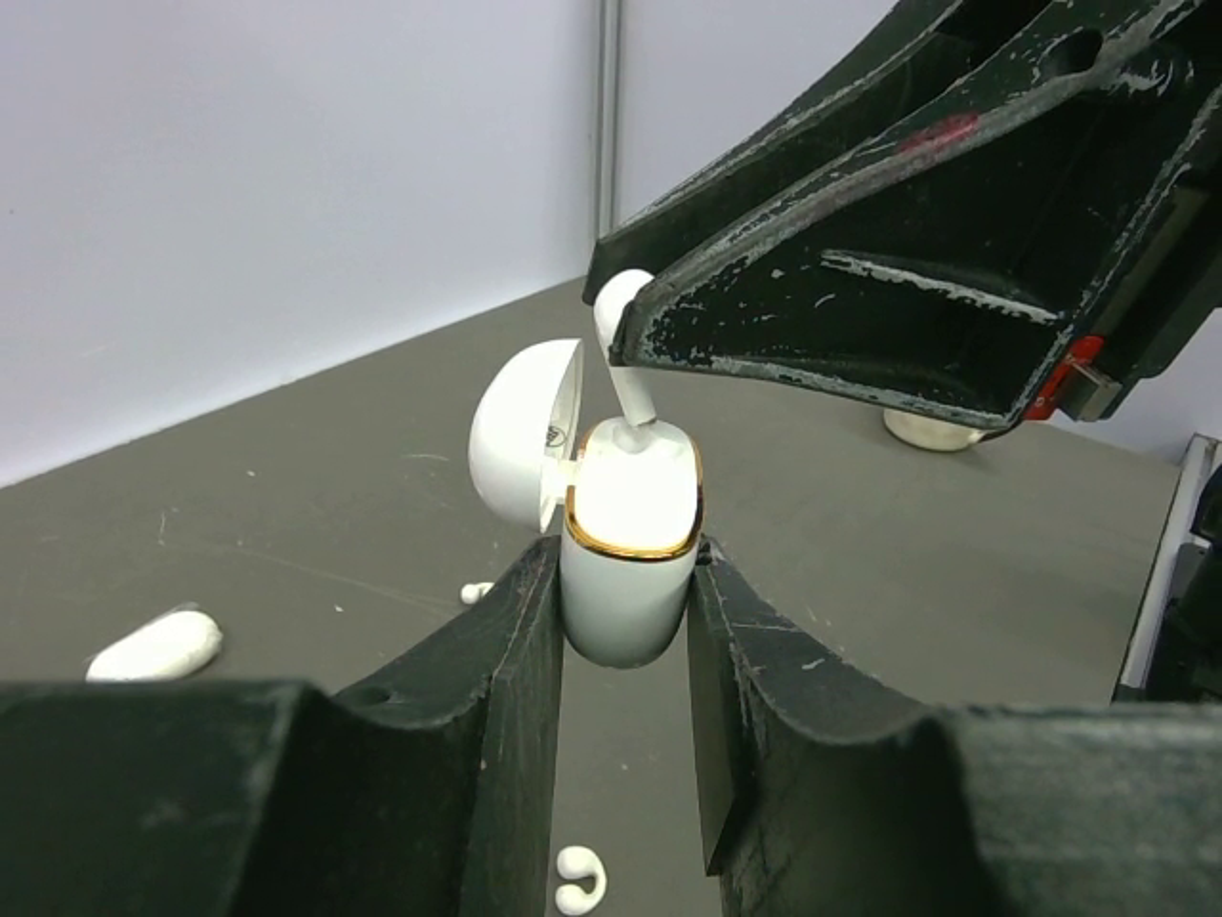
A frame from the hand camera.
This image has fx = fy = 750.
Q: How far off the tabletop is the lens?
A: Approx. 13.5 inches
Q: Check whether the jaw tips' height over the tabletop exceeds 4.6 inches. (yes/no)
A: Yes
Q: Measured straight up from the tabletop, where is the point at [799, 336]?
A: Approx. 11.4 inches
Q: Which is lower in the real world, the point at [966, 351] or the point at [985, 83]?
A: The point at [966, 351]
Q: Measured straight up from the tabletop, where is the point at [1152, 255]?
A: Approx. 12.0 inches
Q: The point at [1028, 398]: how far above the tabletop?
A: Approx. 11.0 inches
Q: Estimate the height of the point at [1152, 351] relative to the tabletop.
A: Approx. 11.4 inches
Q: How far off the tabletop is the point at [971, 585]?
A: Approx. 0.0 inches
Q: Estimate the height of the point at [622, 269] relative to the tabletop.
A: Approx. 11.7 inches
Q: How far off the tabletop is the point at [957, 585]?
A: Approx. 0.0 inches
